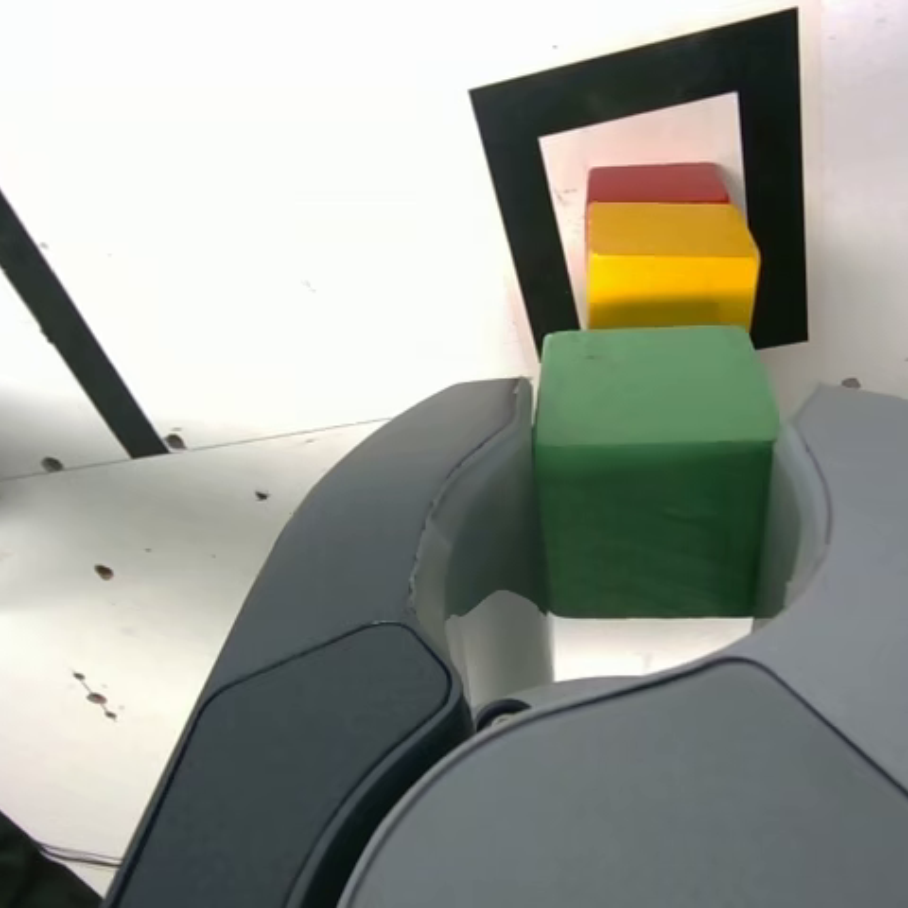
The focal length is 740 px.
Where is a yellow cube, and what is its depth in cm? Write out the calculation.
Position in the image: (670, 265)
Endpoints: (589, 265), (757, 265)
Size in the image = 757 - 589 = 168 px
Real size ≈ 3.8 cm
Depth = focal length × real size / size in the image = 740 × 3.8 / 168 = 16.7 cm
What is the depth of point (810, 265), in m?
0.25
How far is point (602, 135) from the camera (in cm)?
23.0
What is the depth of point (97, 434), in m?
0.32
